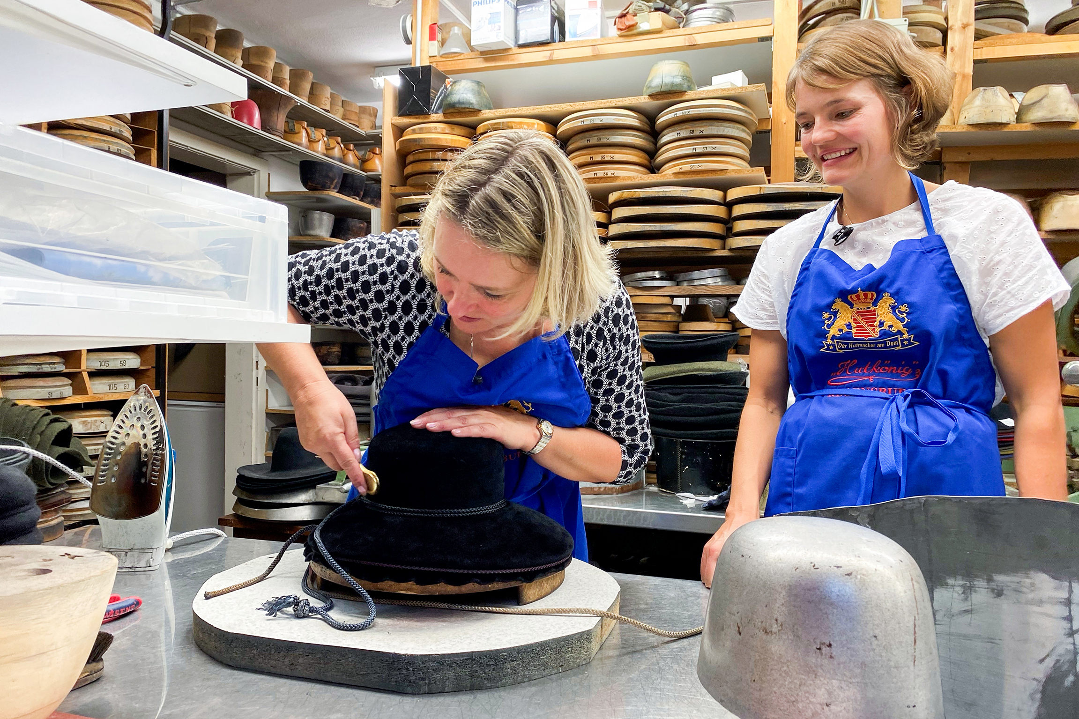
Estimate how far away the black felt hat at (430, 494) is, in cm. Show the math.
Edge pixels: (318, 533), (572, 543)
Real size ≈ 30.1 cm
Apparent size = √((572 − 318)² + (543 − 533)²) = 254 px
Focal length ≈ 730 px
Distance = focal length × real size / apparent size = 730 × 30.1 / 254 = 86.5 cm
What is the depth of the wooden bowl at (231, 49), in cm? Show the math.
Edge pixels: (234, 28), (234, 63)
Real size ≈ 19.9 cm
Apparent size = 63 − 28 = 35 px
Distance = focal length × real size / apparent size = 730 × 19.9 / 35 = 415.1 cm
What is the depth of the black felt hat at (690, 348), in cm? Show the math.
Edge pixels: (641, 341), (737, 340)
Real size ≈ 29.3 cm
Apparent size = √((737 − 641)² + (341 − 340)²) = 96 px
Distance = focal length × real size / apparent size = 730 × 29.3 / 96 = 222.8 cm
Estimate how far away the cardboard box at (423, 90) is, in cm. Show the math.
Edge pixels: (399, 77), (449, 77)
Real size ≈ 20.2 cm
Apparent size = 449 − 399 = 50 px
Distance = focal length × real size / apparent size = 730 × 20.2 / 50 = 294.9 cm
